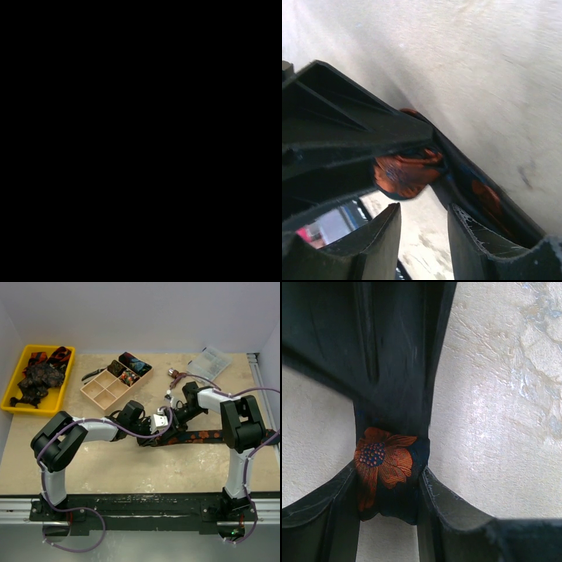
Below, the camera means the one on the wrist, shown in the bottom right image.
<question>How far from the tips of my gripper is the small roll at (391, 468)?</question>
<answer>About 3.2 centimeters</answer>
